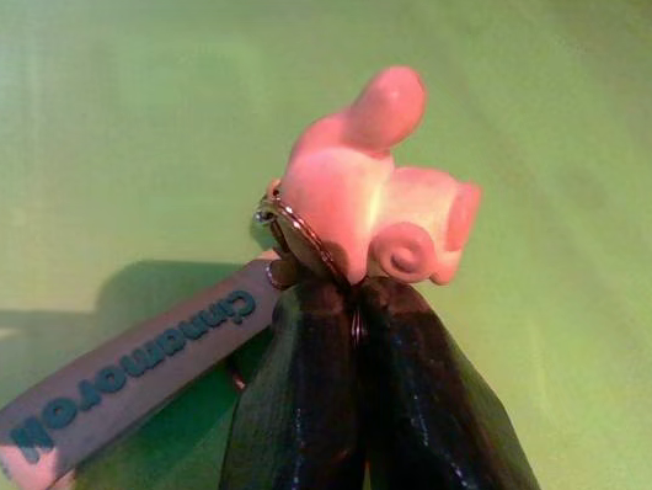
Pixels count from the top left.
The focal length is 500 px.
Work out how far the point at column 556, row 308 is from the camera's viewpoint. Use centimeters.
Approximately 12.9 centimeters
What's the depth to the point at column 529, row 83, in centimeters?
Approximately 18.5 centimeters
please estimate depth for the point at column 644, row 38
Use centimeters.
Approximately 22.6 centimeters
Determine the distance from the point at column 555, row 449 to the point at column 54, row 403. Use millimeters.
Approximately 99 millimeters
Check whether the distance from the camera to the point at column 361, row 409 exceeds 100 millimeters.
Nope
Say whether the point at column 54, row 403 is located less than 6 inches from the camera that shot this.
Yep
